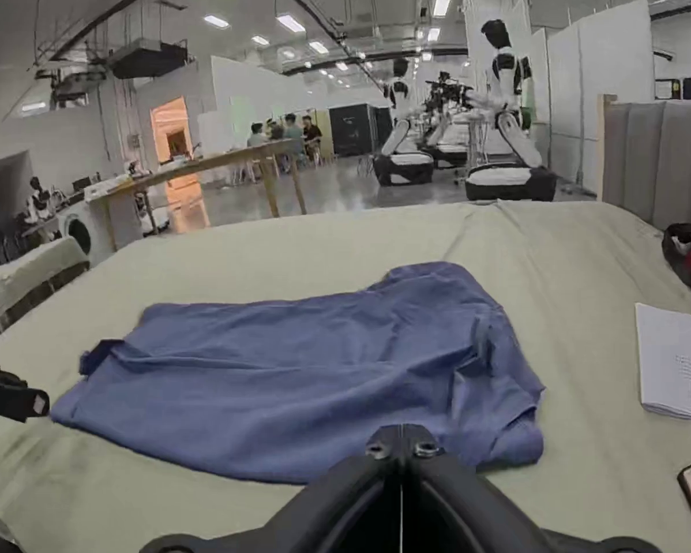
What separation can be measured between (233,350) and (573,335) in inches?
18.22

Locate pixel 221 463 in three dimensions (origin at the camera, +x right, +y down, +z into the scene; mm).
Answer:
(-127, 177, 274)

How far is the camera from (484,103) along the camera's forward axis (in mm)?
1961

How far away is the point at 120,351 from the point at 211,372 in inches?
8.69

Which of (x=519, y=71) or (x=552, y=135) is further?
(x=552, y=135)

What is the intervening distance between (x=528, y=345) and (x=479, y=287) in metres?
0.139

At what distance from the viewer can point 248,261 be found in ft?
2.644

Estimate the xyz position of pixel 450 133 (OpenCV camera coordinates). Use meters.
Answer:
(1.513, -2.187, 4.483)

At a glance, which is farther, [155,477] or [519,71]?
[519,71]

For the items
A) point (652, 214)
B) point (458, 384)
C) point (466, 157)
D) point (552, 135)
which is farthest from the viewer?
point (466, 157)

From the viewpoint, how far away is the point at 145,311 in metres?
0.610

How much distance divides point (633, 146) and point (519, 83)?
1684 mm

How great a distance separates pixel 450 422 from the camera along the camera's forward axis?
0.276 m

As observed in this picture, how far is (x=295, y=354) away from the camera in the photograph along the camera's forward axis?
41.9 cm

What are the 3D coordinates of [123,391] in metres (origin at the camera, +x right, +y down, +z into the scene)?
(-0.330, 0.158, 0.395)

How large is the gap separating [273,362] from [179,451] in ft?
0.538

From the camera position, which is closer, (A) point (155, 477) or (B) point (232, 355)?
(A) point (155, 477)

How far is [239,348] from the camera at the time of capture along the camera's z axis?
0.451 meters

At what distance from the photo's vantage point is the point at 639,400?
22.6cm

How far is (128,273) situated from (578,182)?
3603 mm

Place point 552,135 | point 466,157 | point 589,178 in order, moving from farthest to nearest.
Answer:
point 466,157 → point 552,135 → point 589,178

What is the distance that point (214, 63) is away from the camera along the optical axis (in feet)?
19.180

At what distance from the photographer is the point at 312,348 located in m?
0.424
